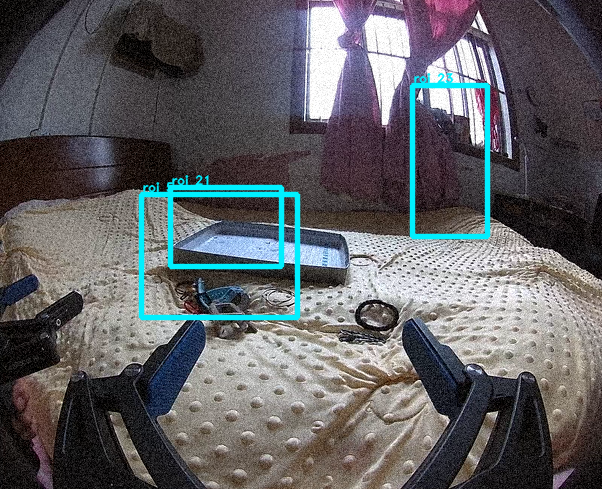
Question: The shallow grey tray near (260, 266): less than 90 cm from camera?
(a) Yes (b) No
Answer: a

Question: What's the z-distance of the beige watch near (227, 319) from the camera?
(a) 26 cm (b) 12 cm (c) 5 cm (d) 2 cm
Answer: a

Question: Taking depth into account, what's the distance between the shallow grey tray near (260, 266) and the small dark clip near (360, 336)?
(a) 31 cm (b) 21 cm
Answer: b

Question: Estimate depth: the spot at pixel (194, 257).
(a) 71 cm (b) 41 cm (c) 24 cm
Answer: b

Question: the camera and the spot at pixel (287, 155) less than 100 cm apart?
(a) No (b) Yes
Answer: a

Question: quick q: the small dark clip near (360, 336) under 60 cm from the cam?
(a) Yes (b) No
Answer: a

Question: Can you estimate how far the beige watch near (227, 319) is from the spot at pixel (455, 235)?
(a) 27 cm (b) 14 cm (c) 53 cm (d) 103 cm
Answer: d

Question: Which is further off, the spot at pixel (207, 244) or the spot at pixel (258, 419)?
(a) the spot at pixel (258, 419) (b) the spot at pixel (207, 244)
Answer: b

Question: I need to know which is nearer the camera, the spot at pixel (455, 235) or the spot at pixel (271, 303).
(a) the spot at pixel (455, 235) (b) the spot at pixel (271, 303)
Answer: b

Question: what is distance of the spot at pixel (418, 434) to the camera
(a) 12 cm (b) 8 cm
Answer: a

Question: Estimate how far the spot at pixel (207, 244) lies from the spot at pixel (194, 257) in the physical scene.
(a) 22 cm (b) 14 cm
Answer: b

